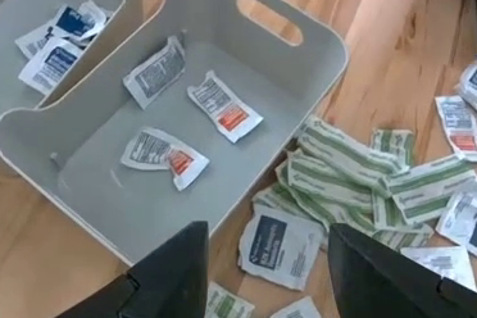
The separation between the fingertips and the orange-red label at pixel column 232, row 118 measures 226mm.
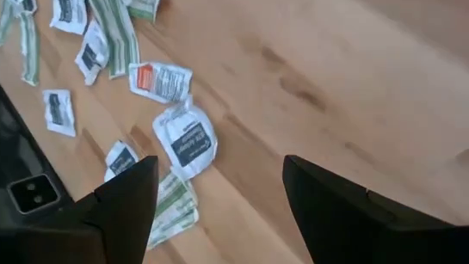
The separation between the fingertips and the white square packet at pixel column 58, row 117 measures 268mm.
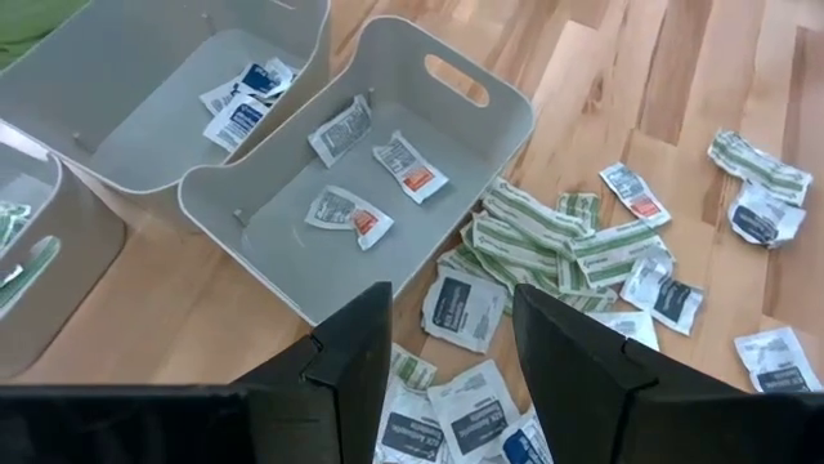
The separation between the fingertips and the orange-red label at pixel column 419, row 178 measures 226mm.
